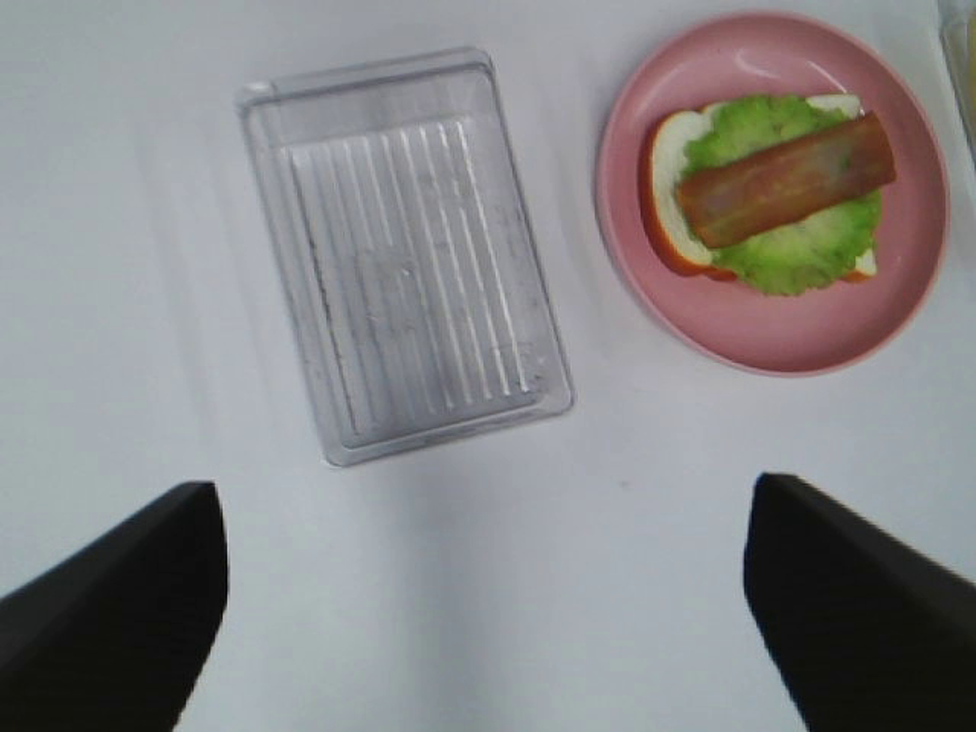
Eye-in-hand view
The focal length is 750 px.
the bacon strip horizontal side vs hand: Right.
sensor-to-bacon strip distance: 42 centimetres.
